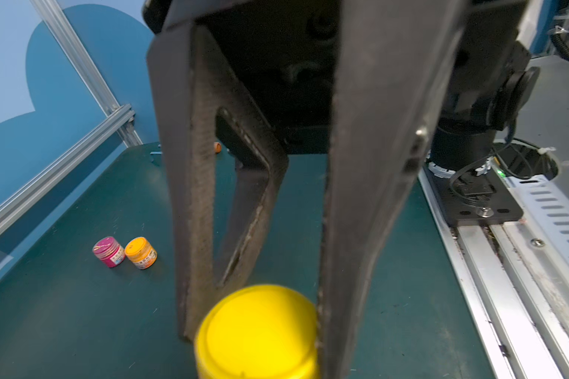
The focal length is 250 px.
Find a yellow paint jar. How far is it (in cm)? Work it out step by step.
Position in the image: (142, 254)
Endpoints: (130, 241), (152, 263)
Apparent size = √((152 - 130)² + (263 - 241)²) = 31 px
Real size ≈ 4.3 cm
Distance = focal length · real size / apparent size = 250 · 4.3 / 31 = 34.7 cm
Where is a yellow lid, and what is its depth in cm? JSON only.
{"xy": [256, 353], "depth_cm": 6.3}
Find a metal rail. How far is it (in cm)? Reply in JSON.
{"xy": [12, 206], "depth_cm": 44.6}
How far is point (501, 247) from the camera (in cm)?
26.1
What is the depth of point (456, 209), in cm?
29.2
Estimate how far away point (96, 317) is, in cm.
32.5
